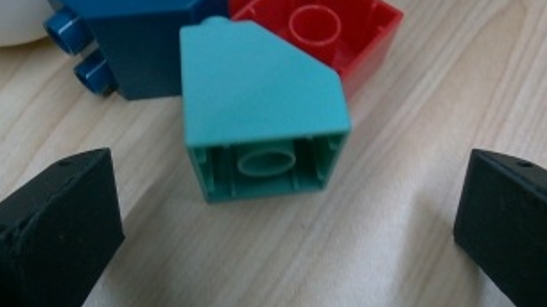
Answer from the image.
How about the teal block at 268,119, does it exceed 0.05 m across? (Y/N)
N
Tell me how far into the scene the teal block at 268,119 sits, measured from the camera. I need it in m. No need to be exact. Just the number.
0.07
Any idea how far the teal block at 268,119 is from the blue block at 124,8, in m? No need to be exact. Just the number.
0.04
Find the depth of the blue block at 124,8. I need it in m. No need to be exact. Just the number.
0.09
